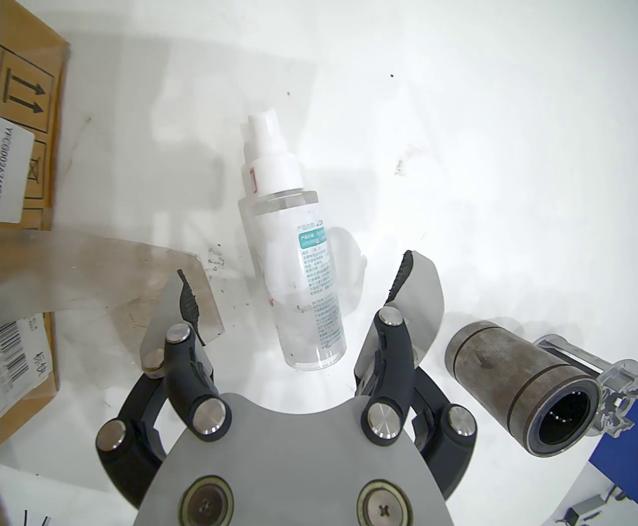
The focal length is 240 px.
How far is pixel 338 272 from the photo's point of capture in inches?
6.25

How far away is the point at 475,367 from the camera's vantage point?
15.1cm

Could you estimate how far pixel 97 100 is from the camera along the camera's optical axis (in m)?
0.130

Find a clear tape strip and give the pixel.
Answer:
(100,269)

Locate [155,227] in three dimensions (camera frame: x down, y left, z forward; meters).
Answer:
(-0.017, 0.094, 0.145)

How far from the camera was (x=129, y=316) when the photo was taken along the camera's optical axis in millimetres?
152

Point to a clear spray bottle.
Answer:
[294, 249]

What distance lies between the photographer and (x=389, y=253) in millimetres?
159

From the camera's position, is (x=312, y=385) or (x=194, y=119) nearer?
(x=194, y=119)

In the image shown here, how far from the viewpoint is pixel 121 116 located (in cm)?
13.3

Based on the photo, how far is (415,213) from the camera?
0.510 ft

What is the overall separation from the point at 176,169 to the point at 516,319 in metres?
0.264

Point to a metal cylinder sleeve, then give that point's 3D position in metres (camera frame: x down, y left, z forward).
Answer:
(518, 383), at (0.071, -0.118, 0.124)

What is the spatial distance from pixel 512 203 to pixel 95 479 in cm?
38.5

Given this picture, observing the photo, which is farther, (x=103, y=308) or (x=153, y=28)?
(x=103, y=308)

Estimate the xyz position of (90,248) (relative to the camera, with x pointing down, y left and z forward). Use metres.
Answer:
(-0.005, 0.135, 0.144)

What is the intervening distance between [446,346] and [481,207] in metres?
0.105

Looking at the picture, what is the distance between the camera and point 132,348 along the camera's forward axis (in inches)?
6.16
